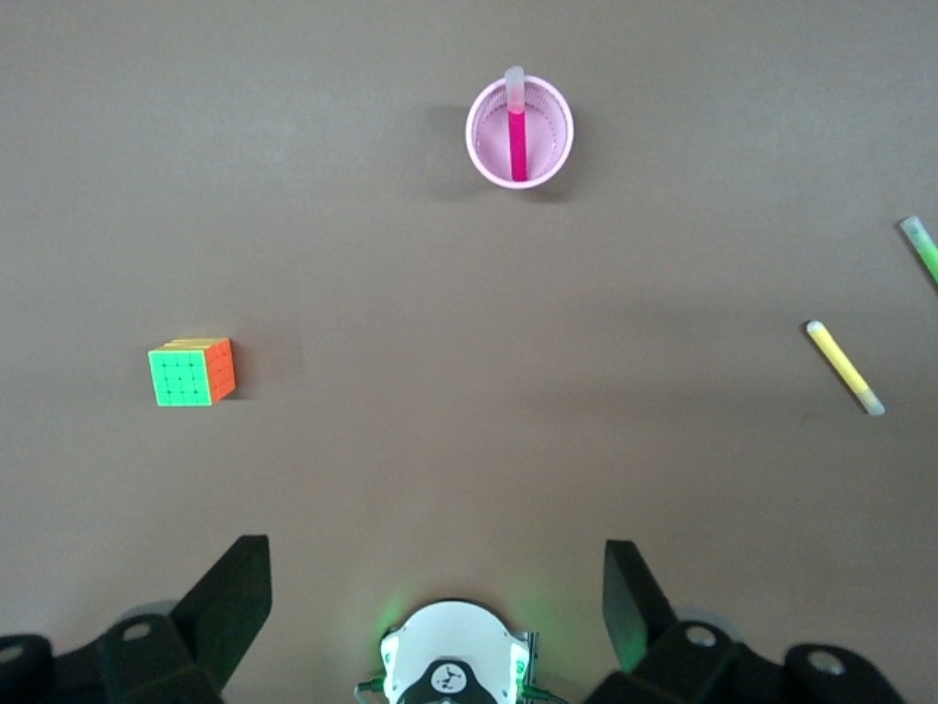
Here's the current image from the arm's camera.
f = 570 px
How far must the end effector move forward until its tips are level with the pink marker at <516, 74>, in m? 0.308
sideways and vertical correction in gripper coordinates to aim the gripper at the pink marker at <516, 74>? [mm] right: 44 / up: 261
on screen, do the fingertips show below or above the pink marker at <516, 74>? below
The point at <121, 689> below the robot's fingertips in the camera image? yes
